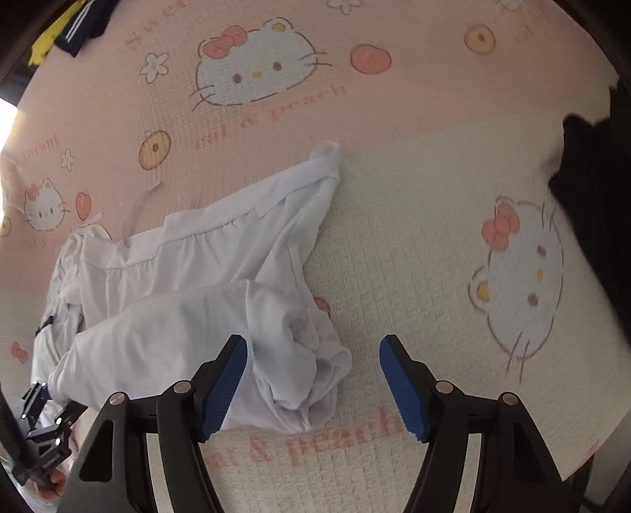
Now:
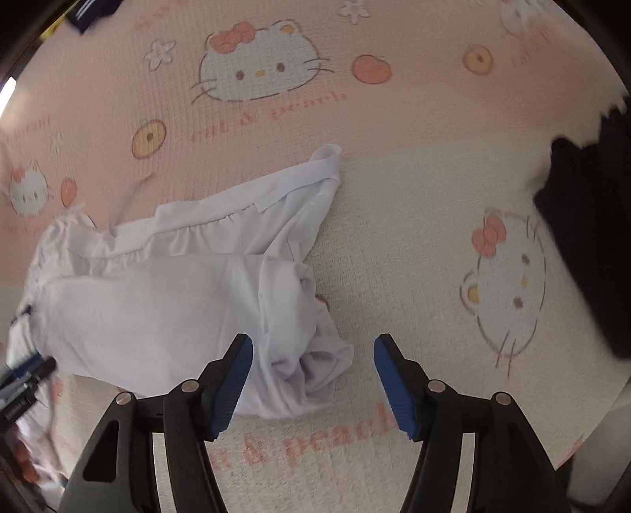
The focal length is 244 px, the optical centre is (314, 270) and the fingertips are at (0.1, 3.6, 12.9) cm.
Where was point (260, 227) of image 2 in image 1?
[260, 231]
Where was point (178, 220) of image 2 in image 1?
[184, 229]
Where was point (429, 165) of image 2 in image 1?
[434, 155]
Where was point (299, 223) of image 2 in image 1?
[298, 226]
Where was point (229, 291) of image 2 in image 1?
[231, 299]
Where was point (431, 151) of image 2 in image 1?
[436, 139]
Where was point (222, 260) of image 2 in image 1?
[224, 267]
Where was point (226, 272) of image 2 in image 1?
[228, 279]
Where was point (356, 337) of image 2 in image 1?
[357, 340]
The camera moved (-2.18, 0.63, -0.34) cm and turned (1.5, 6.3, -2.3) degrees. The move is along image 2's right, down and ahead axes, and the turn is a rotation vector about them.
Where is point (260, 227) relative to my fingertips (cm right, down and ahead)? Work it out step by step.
Match in image 1: (260, 231)
Lens distortion: small
Without the rotation = (260, 231) rotated by (-1.5, -6.3, 2.3) degrees = (233, 234)
Disparity in x = 233 - 260 = -27 px
Pixels from centre = 233 - 314 = -81 px
Depth = (focal length * move right - pixels from centre * move ahead) / disparity = (244 * (-2.18) - (-81) * (-0.34)) / (-27) = (-531.92 - 27.54) / (-27) = -559.46 / (-27) = 20.7 cm
Right of the camera = (x - centre x) * depth / focal length = (260 - 314) * 20.7 / 244 = -4.6 cm
Down from the camera = (y - centre y) * depth / focal length = (227 - 270) * 20.7 / 244 = -3.6 cm
Offset = (right, down, depth) - fingertips = (-4.6, -3.6, 20.7) - (0.1, 3.6, 12.9) = (-4.7, -7.2, 7.8) cm
Between the fingers? no
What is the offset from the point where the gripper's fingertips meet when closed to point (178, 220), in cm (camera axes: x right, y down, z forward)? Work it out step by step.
Match in image 1: (184, 229)
Lens distortion: noticeable, but triangulation still works here
Without the rotation = (184, 229) rotated by (-1.5, -6.3, 2.3) degrees = (150, 227)
Disparity in x = 150 - 178 = -28 px
Pixels from centre = 150 - 314 = -164 px
Depth = (focal length * move right - pixels from centre * move ahead) / disparity = (244 * (-2.18) - (-164) * (-0.34)) / (-28) = (-531.92 - 55.76) / (-28) = -587.68 / (-28) = 21.0 cm
Right of the camera ~ -13.5 cm
Down from the camera ~ -4.9 cm
Offset = (right, down, depth) - fingertips = (-13.5, -4.9, 21.0) - (0.1, 3.6, 12.9) = (-13.6, -8.5, 8.1) cm
Between the fingers? no
